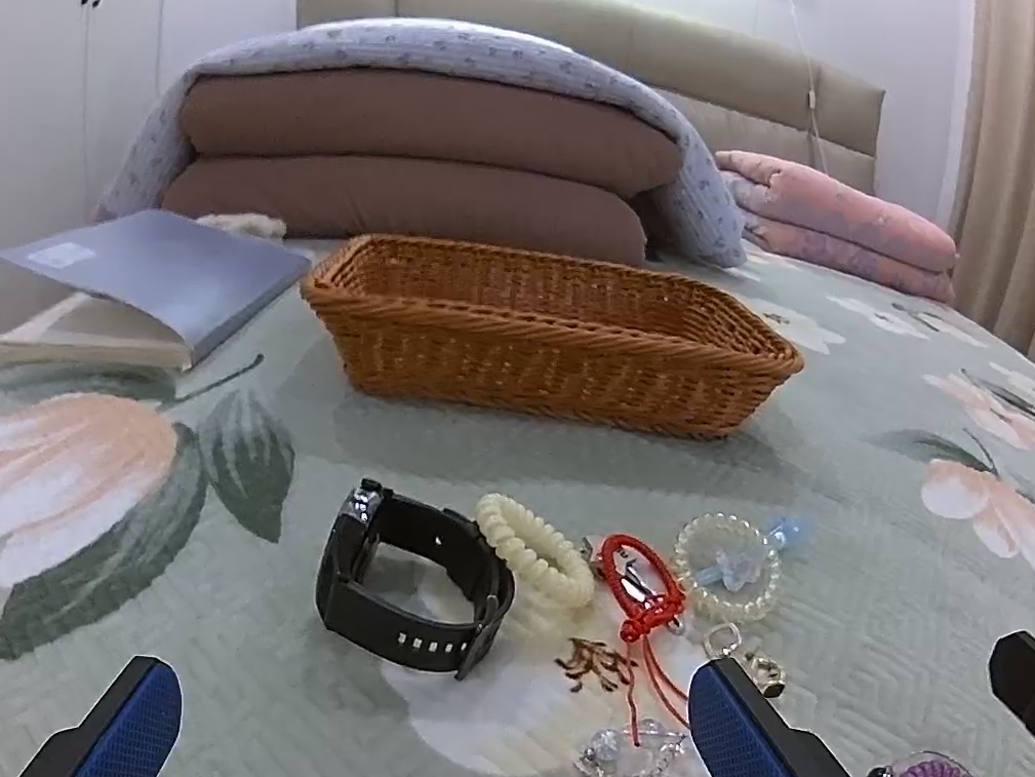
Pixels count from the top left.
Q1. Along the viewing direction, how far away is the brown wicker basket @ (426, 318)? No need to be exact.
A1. 30 cm

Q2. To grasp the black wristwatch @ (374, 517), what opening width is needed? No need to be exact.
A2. 6 cm

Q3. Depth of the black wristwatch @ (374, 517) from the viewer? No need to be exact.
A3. 21 cm

